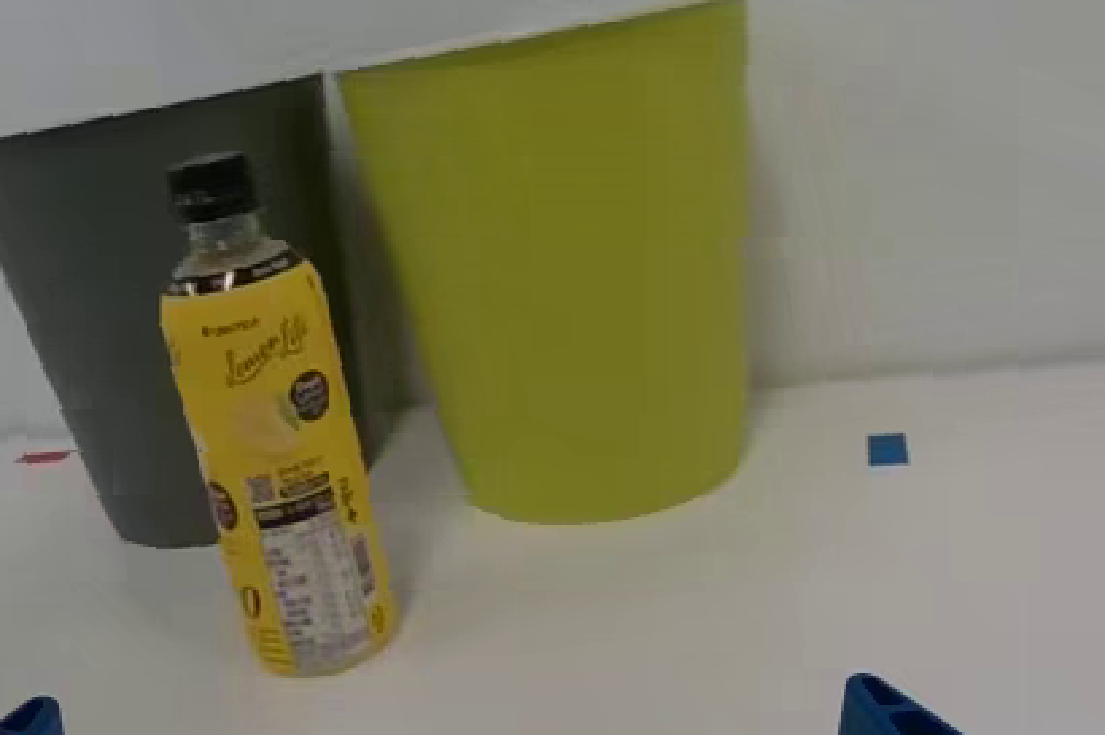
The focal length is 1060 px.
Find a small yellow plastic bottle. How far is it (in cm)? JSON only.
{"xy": [278, 450], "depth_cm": 39.6}
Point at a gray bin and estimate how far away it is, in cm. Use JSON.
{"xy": [141, 308], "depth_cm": 51.1}
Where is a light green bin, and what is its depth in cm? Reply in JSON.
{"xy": [575, 254], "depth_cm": 46.0}
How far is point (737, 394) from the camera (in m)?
0.535
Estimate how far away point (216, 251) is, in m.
0.388
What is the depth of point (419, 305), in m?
0.513
